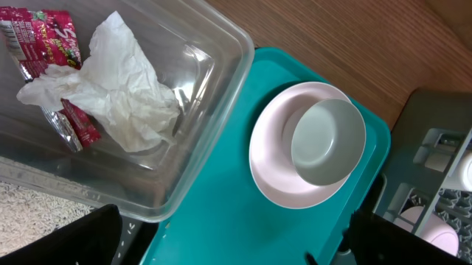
If the end effector should aim straight at the red wrapper located at (38, 32), what in-plane move is needed?
Correction is 18.3 cm left and 5.9 cm up.
If the end effector should aim straight at the white tissue, what in-plane move is needed?
Correction is 12.2 cm left and 0.6 cm up.
Is the fingertip distance to the small white bowl located at (328, 140) shorter than 40 cm? Write 1 for yes and 0 for no.
1
Hey, is the pink plate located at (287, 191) within 67 cm of your fingertips right now? Write 1 for yes and 0 for no.
1
Measured only along the gripper's pointing direction, how far away from the fingertips is the red wrapper located at (38, 32)?
Around 16.7 cm forward.
